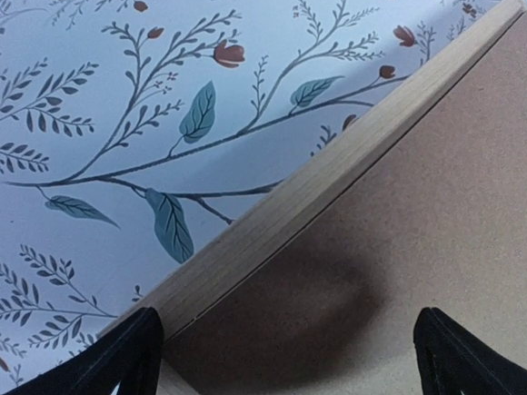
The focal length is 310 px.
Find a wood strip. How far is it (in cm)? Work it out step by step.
Pixel: (253, 240)
Endpoints: (310, 160), (338, 195)
Span in pixels = √((338 − 310)² + (195 − 160)²) = 45 px
True span ≈ 1.7 cm
Distance from the camera = focal length × true span ÷ span in pixels = 310 × 1.7 ÷ 45 = 11.7 cm
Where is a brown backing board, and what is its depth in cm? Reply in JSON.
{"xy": [461, 222], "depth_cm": 12.1}
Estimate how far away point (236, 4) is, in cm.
15.2
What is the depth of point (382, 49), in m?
0.162
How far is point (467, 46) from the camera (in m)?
0.143
